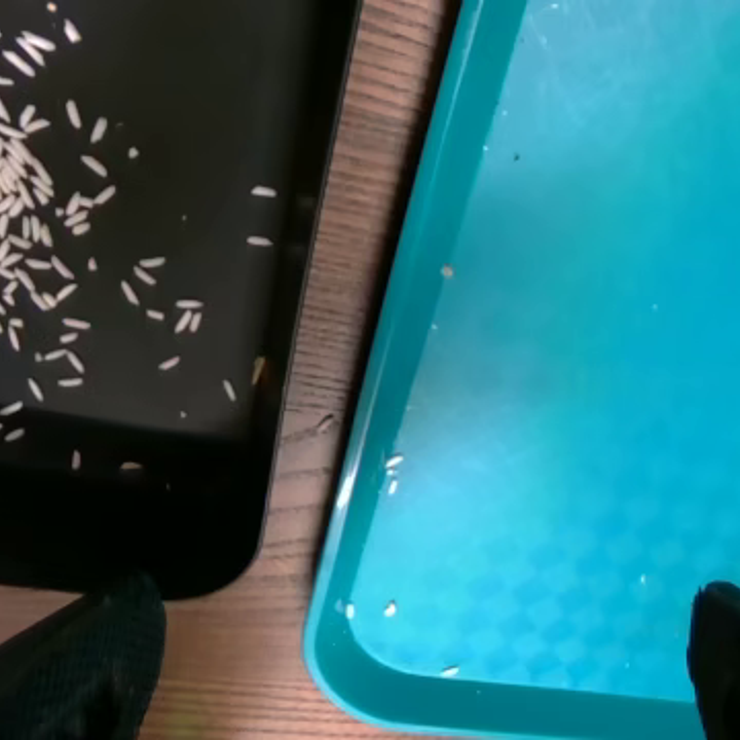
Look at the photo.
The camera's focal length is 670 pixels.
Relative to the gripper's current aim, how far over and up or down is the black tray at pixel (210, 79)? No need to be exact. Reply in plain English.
53mm left and 65mm up.
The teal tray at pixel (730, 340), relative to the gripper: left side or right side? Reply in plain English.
Right, no doubt.
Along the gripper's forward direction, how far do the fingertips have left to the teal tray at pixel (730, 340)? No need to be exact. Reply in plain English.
Estimated 122mm.
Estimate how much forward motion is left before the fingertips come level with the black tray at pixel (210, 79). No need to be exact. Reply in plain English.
Around 107mm forward.
